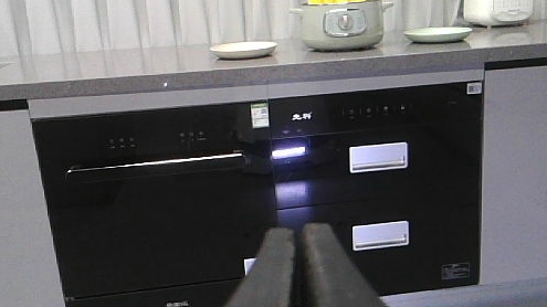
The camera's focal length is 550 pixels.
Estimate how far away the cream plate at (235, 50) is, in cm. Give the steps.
Real size ≈ 17.6 cm
Edge pixels: (210, 50), (273, 50)
Apparent size = 273 − 210 = 63 px
Distance = focal length × real size ÷ apparent size = 550 × 17.6 ÷ 63 = 153.7 cm
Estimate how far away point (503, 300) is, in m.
1.704
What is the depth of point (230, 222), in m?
1.507
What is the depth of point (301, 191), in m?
1.512
